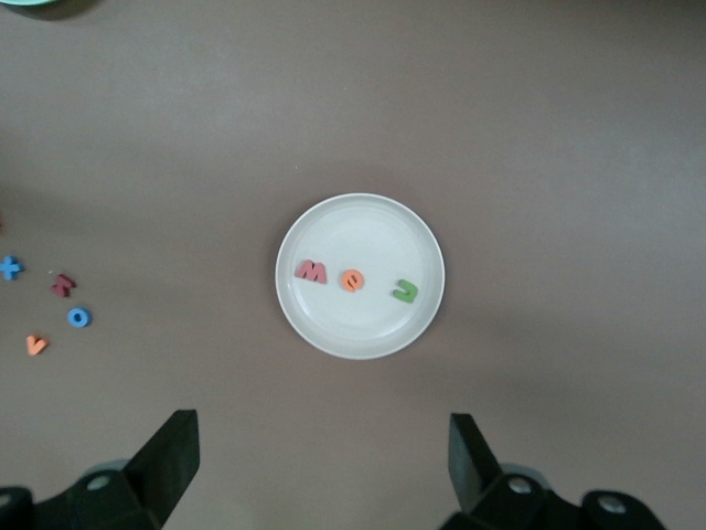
Q1. Camera-to-spot at pixel [363, 107] range? Give it in mm. Roughly is fine.
A1. approx. 491 millimeters

Q2. what depth is the beige plate at
Give it in mm. Roughly is fine.
A2. approx. 533 millimeters

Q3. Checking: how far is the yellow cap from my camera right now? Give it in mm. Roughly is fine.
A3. no yellow cap in this image

